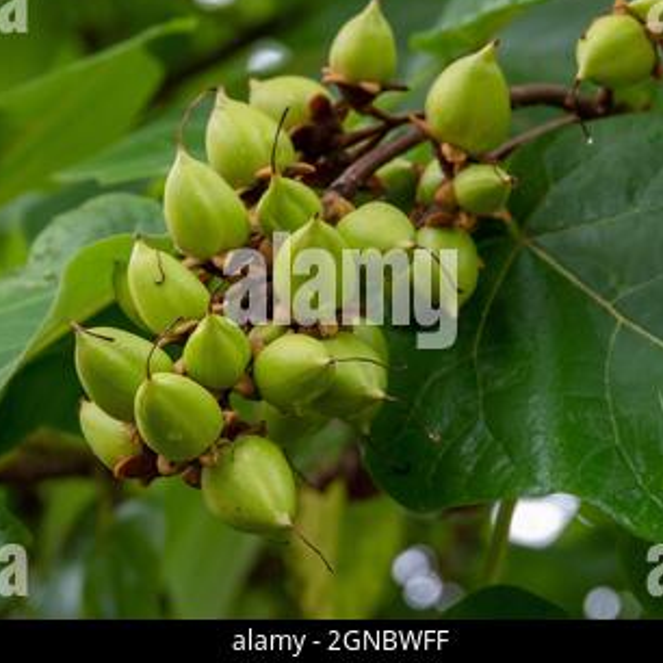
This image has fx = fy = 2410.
Does the green seed pod near (471, 102) stretch wider than 1 cm?
yes
The stem of seed pod near (531, 137) width?
around 0.4 cm
